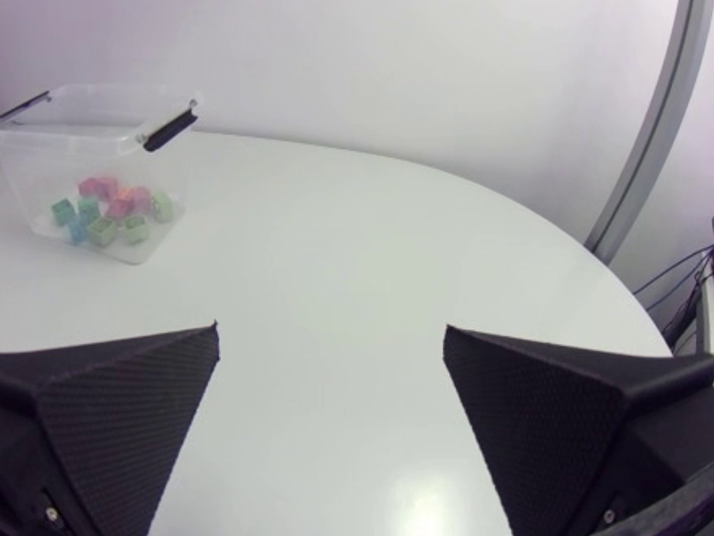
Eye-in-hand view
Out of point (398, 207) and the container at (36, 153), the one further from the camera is point (398, 207).
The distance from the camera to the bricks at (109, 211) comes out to 13 inches.
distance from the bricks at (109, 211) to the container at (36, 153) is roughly 5 inches
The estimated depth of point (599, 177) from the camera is 30 inches.
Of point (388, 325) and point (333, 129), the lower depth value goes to point (388, 325).
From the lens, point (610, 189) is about 31 inches away.
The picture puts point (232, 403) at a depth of 12 inches.
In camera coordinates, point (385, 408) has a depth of 13 inches.
